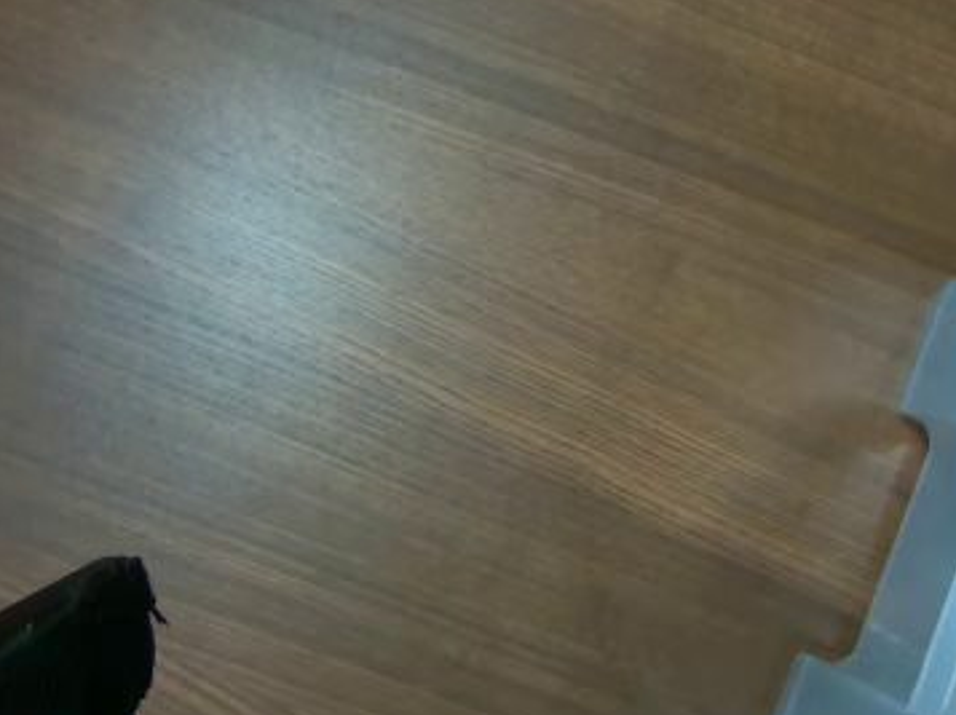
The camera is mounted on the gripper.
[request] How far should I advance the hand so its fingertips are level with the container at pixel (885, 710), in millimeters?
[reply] About 94 millimeters, forward only.
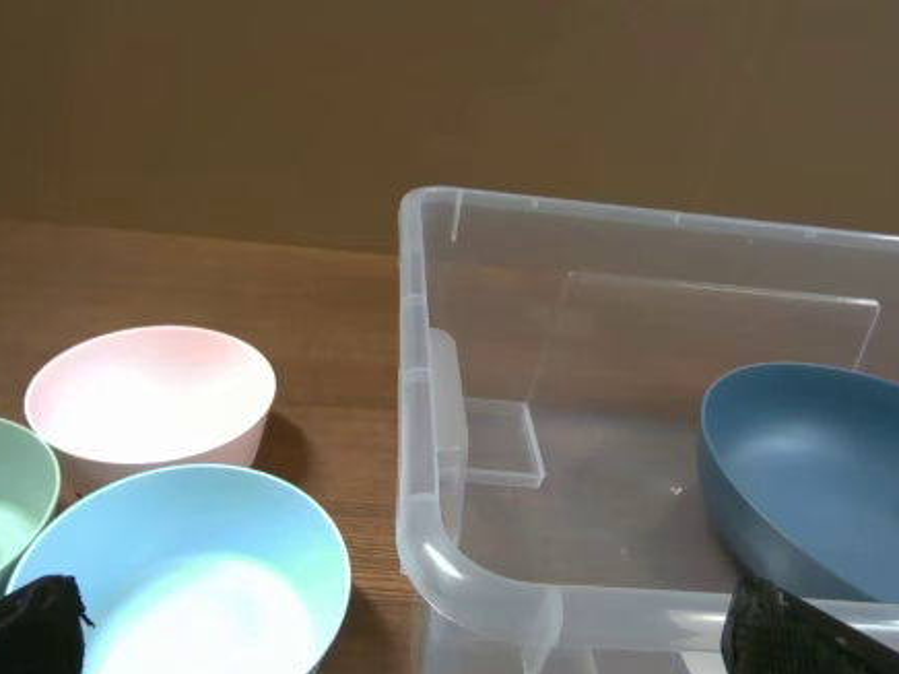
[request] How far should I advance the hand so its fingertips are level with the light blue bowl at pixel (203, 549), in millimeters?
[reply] About 162 millimeters, forward only.
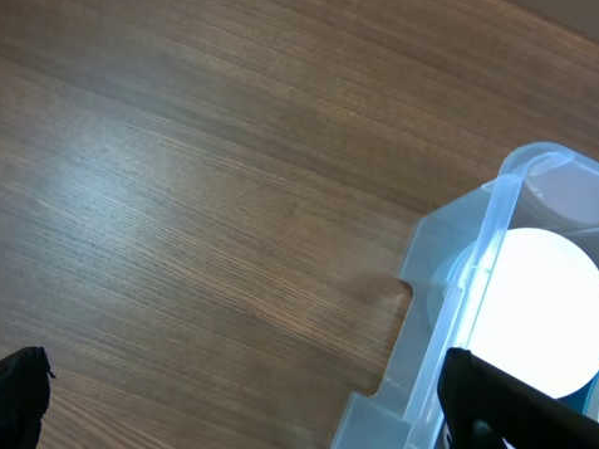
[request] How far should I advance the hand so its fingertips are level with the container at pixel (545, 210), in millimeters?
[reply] About 194 millimeters, forward only.
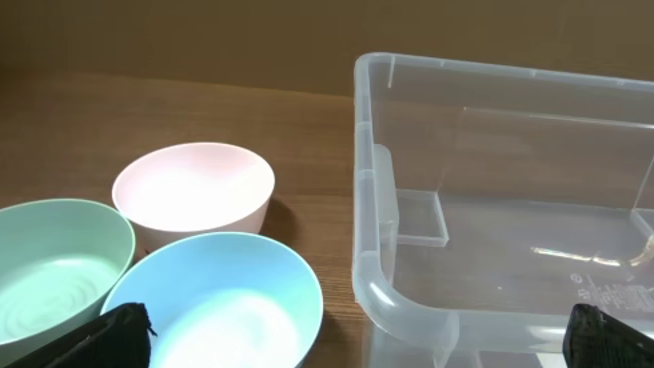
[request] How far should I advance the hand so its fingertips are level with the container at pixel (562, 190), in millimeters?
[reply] About 305 millimeters, forward only.
